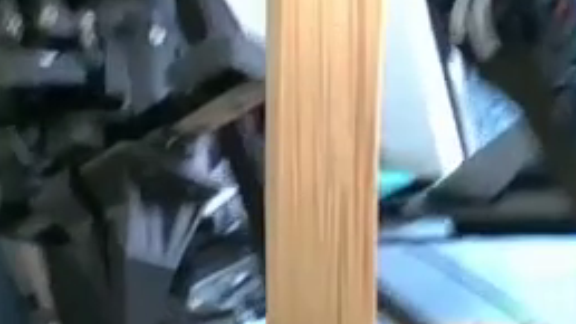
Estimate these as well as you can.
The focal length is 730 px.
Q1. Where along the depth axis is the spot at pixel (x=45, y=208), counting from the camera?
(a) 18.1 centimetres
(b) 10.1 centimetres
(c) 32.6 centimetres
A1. (c)

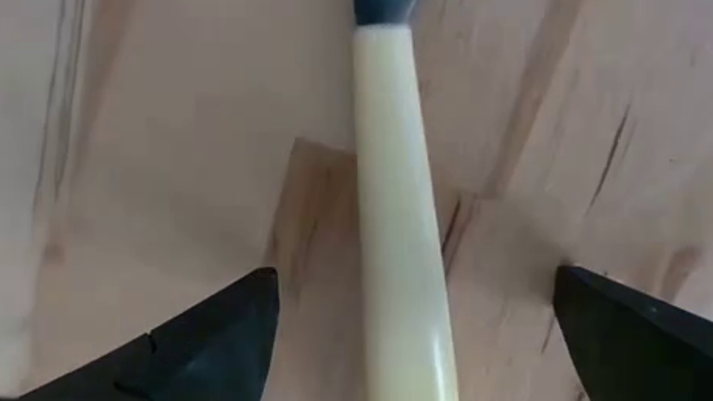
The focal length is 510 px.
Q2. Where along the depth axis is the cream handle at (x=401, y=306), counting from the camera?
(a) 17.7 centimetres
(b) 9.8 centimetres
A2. (b)

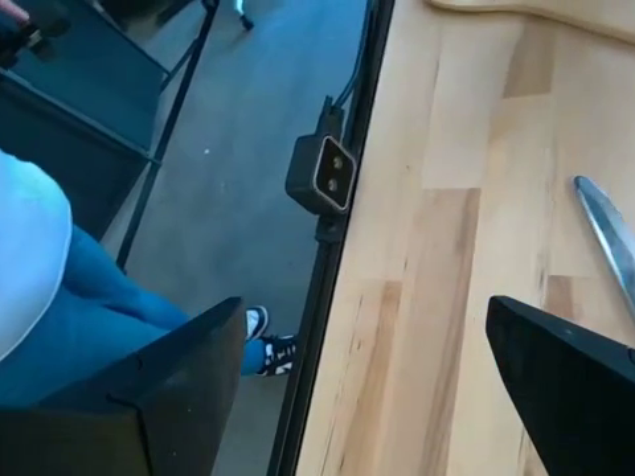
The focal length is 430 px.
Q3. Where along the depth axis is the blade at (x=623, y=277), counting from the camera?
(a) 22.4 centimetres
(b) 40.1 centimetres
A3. (a)

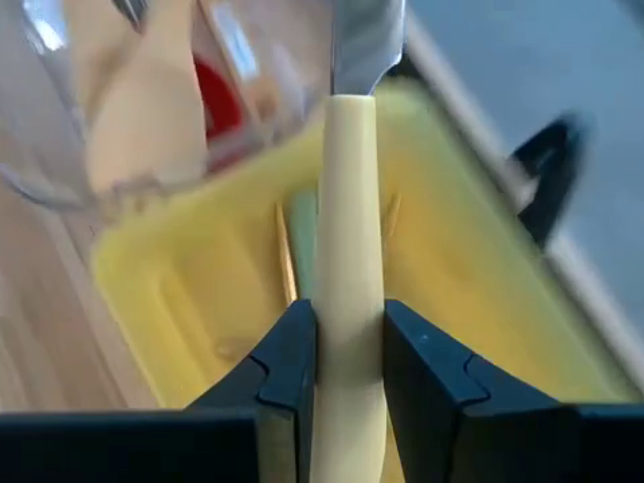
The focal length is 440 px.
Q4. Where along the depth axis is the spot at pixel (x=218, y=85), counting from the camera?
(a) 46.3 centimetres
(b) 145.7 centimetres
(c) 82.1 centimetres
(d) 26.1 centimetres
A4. (d)

